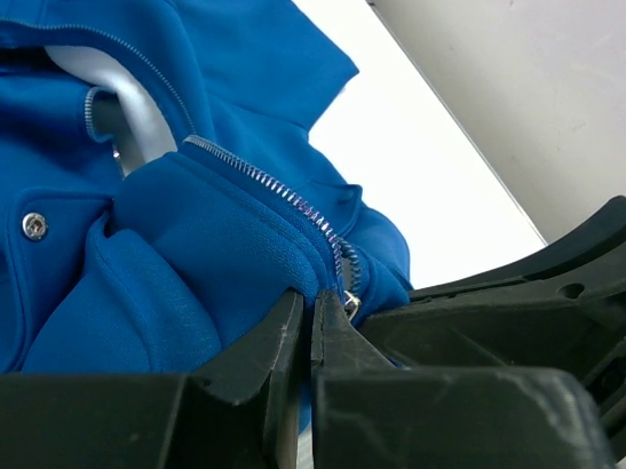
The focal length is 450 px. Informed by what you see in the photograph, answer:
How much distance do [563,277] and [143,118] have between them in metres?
0.295

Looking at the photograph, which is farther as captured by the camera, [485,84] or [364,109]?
[485,84]

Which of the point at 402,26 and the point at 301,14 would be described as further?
the point at 402,26

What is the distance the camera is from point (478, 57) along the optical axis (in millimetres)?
737

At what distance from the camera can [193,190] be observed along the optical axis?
0.164 metres

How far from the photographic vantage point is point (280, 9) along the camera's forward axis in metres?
0.544

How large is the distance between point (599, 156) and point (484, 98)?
203 millimetres

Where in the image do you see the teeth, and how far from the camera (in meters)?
[272,188], 0.152 meters

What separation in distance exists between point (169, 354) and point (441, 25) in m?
0.785

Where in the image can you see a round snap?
[33,227]

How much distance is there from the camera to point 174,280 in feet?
0.531

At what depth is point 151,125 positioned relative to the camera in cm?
33.5

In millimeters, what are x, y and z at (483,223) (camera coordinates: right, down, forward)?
(222, -14, 575)

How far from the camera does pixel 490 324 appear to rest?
0.540 ft

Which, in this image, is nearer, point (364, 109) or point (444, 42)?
point (364, 109)

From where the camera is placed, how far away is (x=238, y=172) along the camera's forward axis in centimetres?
15.9

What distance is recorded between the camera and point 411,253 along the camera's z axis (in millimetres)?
473

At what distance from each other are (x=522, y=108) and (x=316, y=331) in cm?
72.3

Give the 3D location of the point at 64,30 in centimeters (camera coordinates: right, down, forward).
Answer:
(-17.1, -14.0, 31.4)
